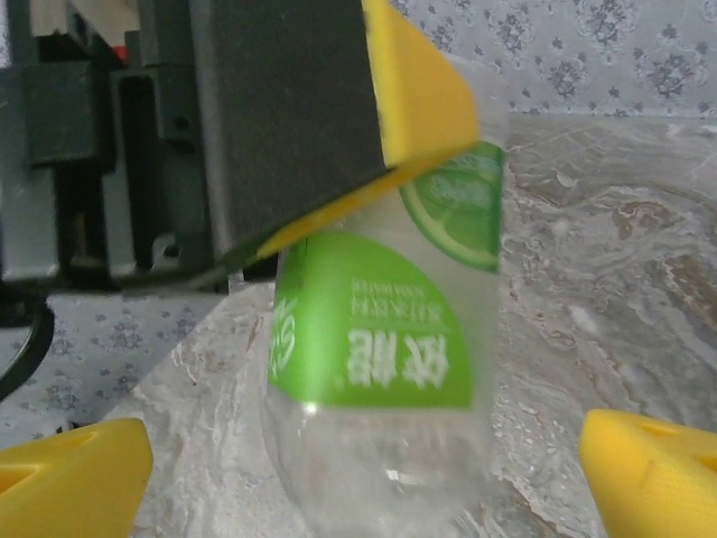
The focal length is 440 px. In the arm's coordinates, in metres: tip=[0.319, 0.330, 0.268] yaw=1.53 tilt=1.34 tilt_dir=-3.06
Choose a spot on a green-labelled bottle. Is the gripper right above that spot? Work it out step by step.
Green-labelled bottle: at (381, 370)
Going straight down, the gripper lands at: (397, 467)
Offset right in the picture ≈ 0.004 m
Offset up in the picture ≈ 0.015 m
Picture right, in the arm's axes = (cos(yaw), sin(yaw)) = (cos(1.53), sin(1.53)) = (0.041, 0.999)
Picture up, in the arm's axes = (-sin(yaw), cos(yaw)) = (-0.999, 0.041)
Move = offset right * picture right + offset up * picture up = 0.004 * (0.041, 0.999) + 0.015 * (-0.999, 0.041) = (-0.015, 0.005) m
New position = tip + move = (0.319, 0.330) + (-0.015, 0.005) = (0.304, 0.335) m
Distance to move = sqrt((-0.015)^2 + 0.005^2) = 0.016 m
Lined up (within 0.02 m)? 0.016 < 0.02, so yes
